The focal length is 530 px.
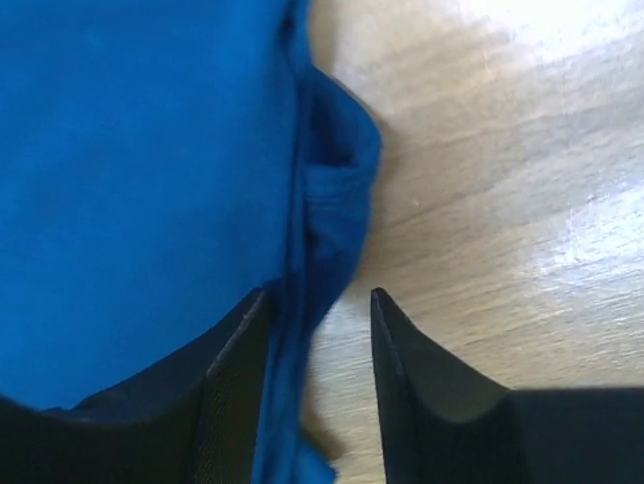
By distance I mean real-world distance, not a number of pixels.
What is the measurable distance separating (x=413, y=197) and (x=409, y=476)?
94mm

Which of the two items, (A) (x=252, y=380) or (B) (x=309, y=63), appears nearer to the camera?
(A) (x=252, y=380)

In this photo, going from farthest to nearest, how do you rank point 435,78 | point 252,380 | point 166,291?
1. point 166,291
2. point 435,78
3. point 252,380

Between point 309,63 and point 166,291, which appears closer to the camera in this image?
point 309,63

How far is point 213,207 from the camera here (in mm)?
162

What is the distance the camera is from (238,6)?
0.471 feet

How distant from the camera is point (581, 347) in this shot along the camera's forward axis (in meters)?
0.16

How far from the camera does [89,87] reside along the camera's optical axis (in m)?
0.16

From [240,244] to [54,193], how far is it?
64mm

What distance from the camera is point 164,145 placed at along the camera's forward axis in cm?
15.9

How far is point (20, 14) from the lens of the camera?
15.5cm

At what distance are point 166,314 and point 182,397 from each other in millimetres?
103

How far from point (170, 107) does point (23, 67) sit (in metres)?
0.05

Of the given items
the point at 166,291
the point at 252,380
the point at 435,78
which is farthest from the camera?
the point at 166,291

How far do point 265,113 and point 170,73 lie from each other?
31 mm

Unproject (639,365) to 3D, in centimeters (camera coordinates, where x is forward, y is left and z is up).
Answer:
(15.3, -9.5, -3.7)

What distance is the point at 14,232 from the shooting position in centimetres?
17.7

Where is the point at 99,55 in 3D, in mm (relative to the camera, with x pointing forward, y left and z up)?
(155, 66, 55)

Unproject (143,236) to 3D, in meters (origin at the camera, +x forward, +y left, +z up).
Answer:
(0.169, 0.057, 0.002)

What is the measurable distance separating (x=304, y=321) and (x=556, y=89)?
0.323ft

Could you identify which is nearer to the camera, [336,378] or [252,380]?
[252,380]

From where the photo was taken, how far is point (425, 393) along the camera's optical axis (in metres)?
0.08

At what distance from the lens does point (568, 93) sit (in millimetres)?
136
